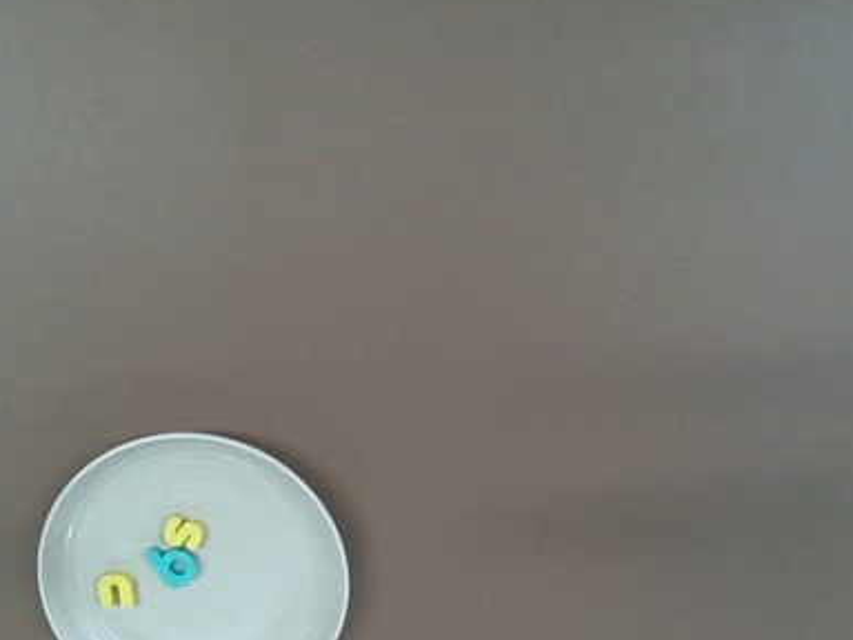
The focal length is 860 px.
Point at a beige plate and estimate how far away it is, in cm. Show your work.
Location: (249, 583)
Edges: (38, 576), (347, 576)
Span in pixels = 347 − 38 = 309 px
Actual span ≈ 19.7 cm
Depth = focal length × actual span ÷ span in pixels = 860 × 19.7 ÷ 309 = 54.8 cm
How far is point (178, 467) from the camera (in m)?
0.542
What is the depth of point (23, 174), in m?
0.500
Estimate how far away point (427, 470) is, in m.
0.549
